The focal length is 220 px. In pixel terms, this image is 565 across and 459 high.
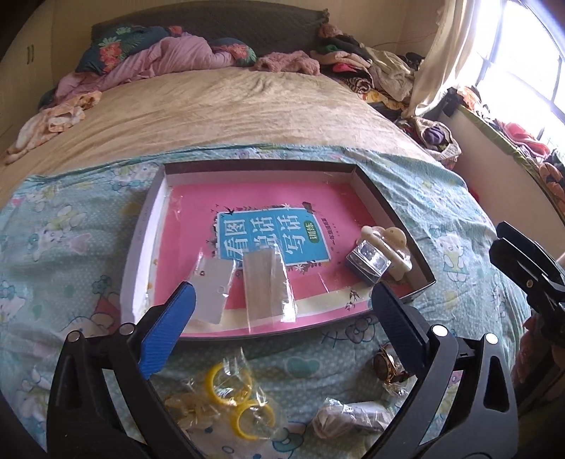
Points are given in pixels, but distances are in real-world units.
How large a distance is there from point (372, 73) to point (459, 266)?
1615 millimetres

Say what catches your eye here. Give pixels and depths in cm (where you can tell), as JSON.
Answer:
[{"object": "long clear sachet", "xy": [269, 286]}, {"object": "box", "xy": [141, 247], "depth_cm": 18.4}, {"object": "white card", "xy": [212, 293], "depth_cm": 17.6}]

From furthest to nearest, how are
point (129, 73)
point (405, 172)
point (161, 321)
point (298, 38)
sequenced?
point (298, 38) → point (129, 73) → point (405, 172) → point (161, 321)

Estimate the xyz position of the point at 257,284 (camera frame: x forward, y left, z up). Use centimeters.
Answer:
(18.9, 2.2, -5.3)

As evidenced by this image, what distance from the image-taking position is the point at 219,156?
342mm

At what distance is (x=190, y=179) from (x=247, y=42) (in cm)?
174.0

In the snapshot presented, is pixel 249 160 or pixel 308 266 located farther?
pixel 249 160

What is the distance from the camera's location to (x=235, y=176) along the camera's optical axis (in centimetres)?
29.8

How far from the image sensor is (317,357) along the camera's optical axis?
15.8cm

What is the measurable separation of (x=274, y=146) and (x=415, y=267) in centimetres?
31.1

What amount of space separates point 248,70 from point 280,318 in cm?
128.8

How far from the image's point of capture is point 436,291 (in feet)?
0.730

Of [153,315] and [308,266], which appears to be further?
[308,266]

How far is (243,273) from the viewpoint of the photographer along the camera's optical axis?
20.1 centimetres

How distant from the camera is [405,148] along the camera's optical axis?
21.55 inches

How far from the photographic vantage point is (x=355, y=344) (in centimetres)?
17.4

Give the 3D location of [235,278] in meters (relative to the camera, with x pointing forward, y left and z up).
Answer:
(0.202, 0.045, -0.051)

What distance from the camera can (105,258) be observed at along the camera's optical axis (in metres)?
0.181
